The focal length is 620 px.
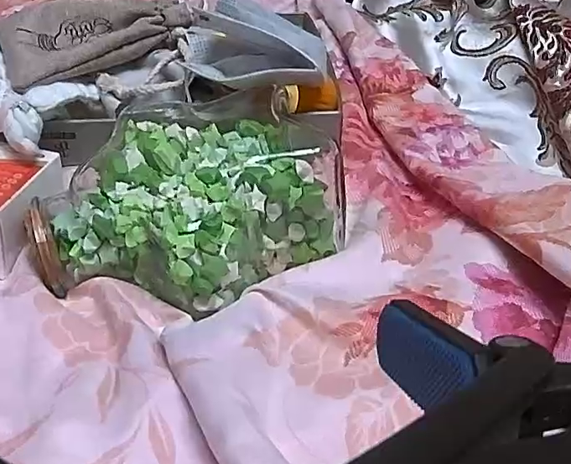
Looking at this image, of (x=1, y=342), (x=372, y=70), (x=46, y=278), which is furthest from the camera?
(x=372, y=70)

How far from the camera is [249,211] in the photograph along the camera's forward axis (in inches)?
11.73

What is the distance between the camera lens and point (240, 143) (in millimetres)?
332

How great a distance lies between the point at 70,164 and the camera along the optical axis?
0.368 metres

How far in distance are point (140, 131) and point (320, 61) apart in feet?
0.361

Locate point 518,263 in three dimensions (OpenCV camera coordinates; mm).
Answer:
(123, 19, 312)

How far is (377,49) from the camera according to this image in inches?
19.98

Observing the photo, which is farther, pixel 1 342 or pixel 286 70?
pixel 286 70

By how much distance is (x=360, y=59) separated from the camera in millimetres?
478

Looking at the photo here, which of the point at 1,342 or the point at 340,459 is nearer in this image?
the point at 340,459

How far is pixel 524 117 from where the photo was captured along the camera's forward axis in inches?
16.55

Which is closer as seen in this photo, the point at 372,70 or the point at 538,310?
the point at 538,310

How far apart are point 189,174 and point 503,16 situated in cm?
34.2

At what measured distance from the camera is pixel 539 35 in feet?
1.374

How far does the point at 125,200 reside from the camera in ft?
0.993

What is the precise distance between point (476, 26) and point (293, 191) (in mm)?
281

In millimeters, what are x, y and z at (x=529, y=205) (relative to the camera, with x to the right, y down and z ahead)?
(130, -11, 314)

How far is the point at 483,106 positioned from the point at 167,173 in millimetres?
256

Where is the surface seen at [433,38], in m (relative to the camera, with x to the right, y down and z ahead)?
(0.141, -0.173, 0.545)

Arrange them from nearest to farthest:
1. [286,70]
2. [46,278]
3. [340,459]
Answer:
[340,459] → [46,278] → [286,70]

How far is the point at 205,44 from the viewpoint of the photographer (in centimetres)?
38.3

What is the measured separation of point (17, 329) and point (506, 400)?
0.246m

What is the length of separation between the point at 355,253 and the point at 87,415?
0.156 metres
